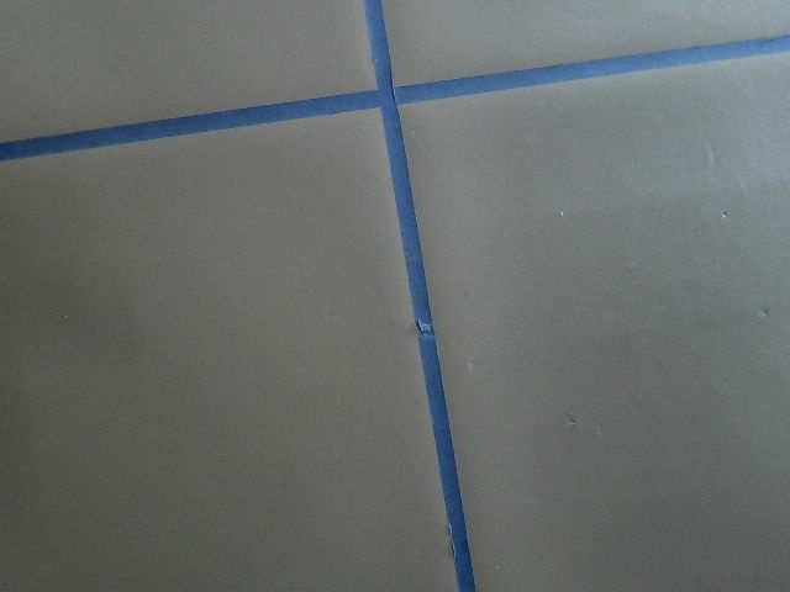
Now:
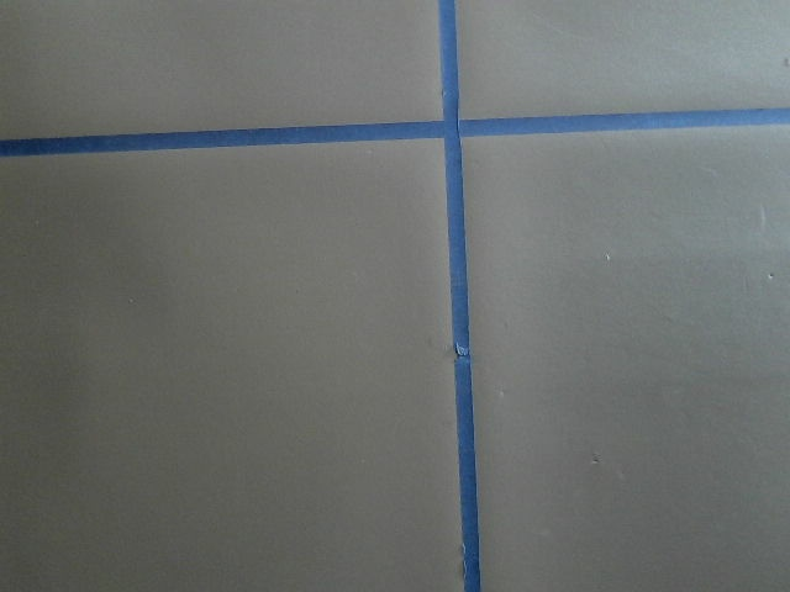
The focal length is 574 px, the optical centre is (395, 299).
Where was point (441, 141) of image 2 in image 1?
[377, 111]
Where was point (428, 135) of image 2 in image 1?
[364, 106]
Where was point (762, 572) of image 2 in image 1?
[746, 510]
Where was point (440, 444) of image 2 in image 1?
[413, 426]
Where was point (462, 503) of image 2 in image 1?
[443, 483]
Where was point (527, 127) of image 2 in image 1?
[465, 88]
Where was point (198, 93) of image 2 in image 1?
[110, 85]
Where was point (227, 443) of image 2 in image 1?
[190, 454]
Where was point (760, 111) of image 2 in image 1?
[697, 49]
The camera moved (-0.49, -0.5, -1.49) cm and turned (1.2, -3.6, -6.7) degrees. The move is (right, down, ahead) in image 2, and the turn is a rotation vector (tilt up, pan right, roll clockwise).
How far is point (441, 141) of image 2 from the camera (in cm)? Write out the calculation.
Match in image 1: (377, 111)
Lens distortion: small
Corrected for the turn = (377, 111) rotated by (-1.2, 3.6, 6.7) degrees = (434, 125)
Parallax in y = 125 − 141 = -16 px
Pixels from centre = 125 − 299 = -174 px
Depth = (focal length × move down − pixels from centre × move ahead) ÷ parallax = (574 × (-0.5) − (-174) × (-1.49)) ÷ (-16) = (-287 − 259.26) ÷ (-16) = -546.26 ÷ (-16) = 34.1 cm
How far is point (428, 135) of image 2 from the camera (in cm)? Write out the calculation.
Match in image 1: (364, 106)
Lens distortion: small
Corrected for the turn = (364, 106) rotated by (-1.2, 3.6, 6.7) degrees = (422, 119)
Parallax in y = 119 − 135 = -16 px
Pixels from centre = 119 − 299 = -180 px
Depth = (focal length × move down − pixels from centre × move ahead) ÷ parallax = (574 × (-0.5) − (-180) × (-1.49)) ÷ (-16) = (-287 − 268.2) ÷ (-16) = -555.2 ÷ (-16) = 34.7 cm
